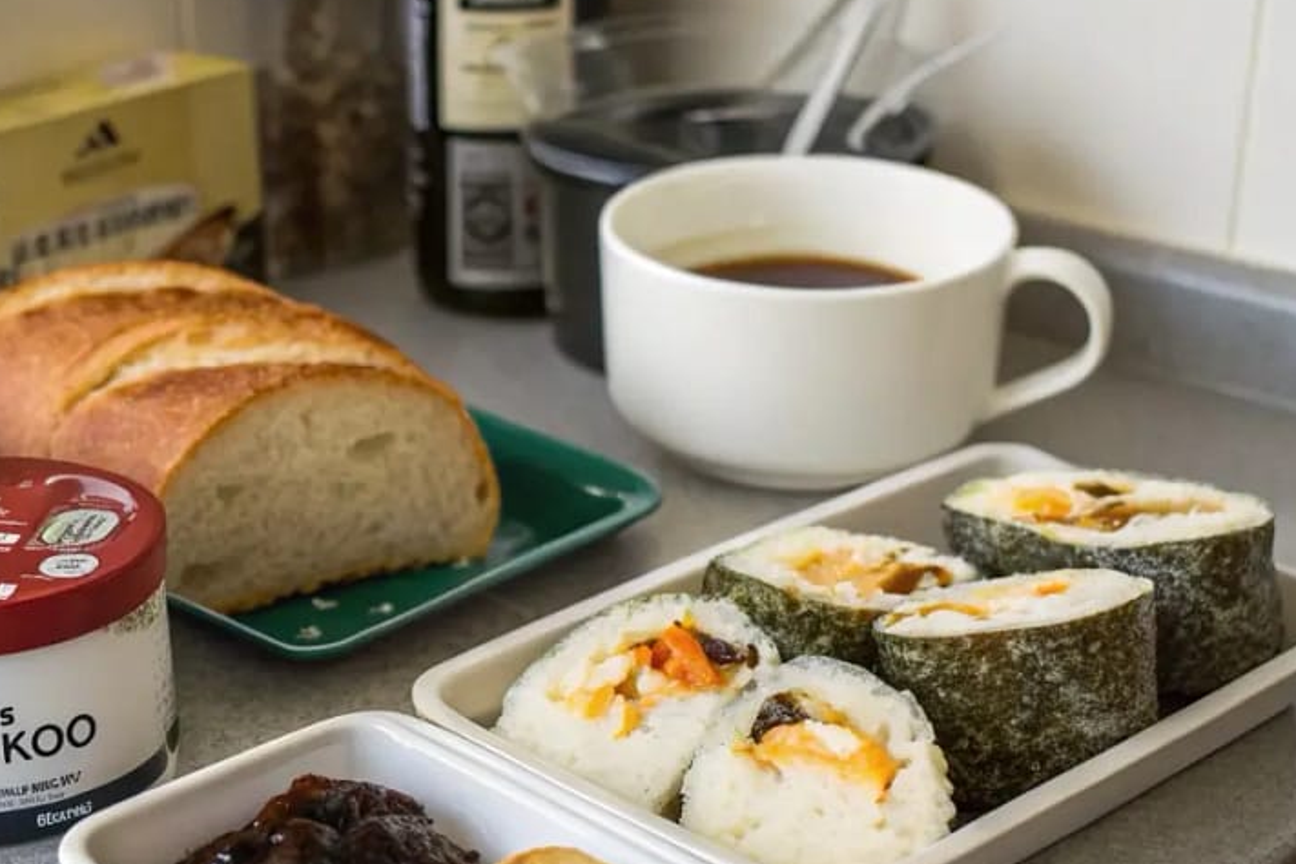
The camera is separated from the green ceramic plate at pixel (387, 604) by 83.4 cm.
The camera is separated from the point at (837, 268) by 91.8 cm.
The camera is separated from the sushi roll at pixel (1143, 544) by 76.1 cm.
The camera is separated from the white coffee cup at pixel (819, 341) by 85.6 cm.
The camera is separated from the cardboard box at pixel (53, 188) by 93.8 cm.
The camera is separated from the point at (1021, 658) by 72.8 cm.
